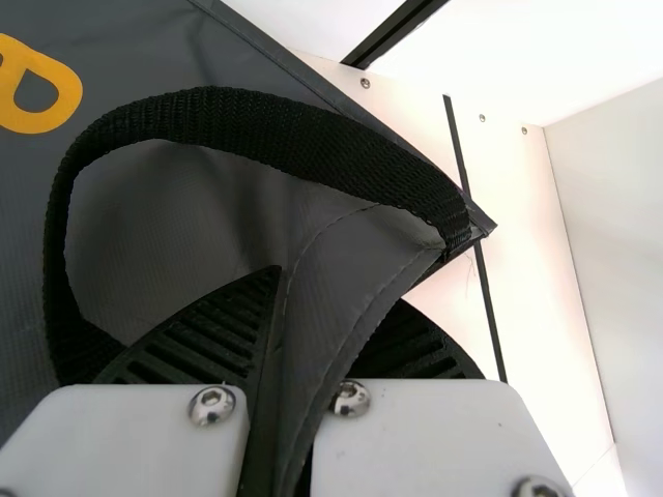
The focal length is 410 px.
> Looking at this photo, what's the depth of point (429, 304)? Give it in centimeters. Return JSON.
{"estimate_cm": 48.8}
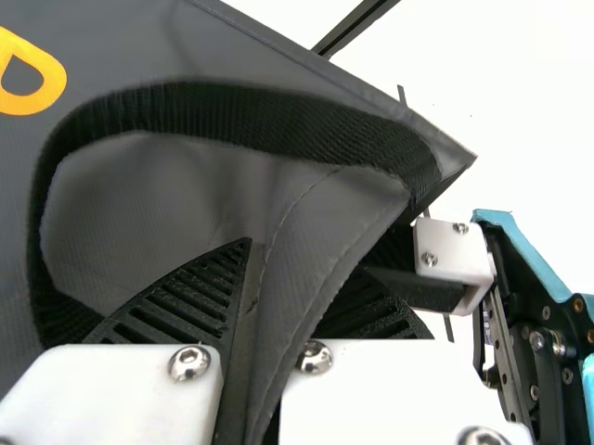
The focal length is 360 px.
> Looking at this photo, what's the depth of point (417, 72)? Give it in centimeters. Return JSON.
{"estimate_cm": 57.3}
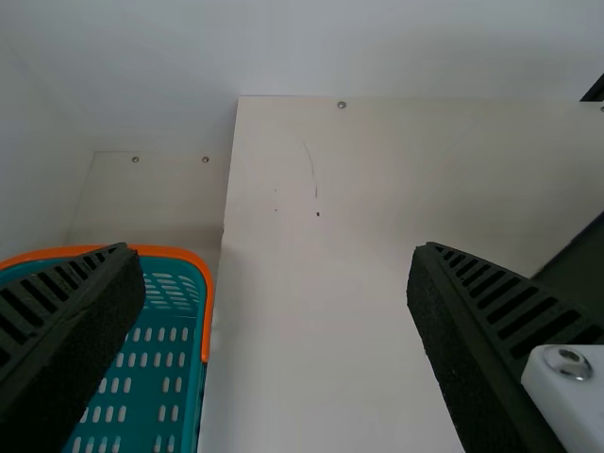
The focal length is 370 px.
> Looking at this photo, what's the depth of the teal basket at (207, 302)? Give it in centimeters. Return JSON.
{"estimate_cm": 39.4}
